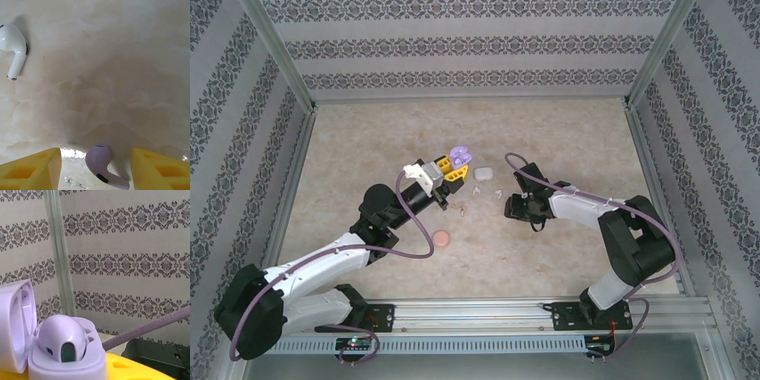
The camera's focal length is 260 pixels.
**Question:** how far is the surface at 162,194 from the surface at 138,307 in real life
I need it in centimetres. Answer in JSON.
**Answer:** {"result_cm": 33.5}

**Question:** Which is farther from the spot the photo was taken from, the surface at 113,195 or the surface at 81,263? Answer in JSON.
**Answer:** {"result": "surface at 81,263"}

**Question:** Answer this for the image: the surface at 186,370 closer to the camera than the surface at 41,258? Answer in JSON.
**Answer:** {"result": true}

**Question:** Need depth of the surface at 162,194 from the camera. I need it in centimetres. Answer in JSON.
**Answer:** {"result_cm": 66.2}

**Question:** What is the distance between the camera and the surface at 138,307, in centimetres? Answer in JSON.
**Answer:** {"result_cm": 80.6}

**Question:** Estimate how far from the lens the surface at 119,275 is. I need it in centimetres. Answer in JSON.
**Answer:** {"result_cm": 80.7}

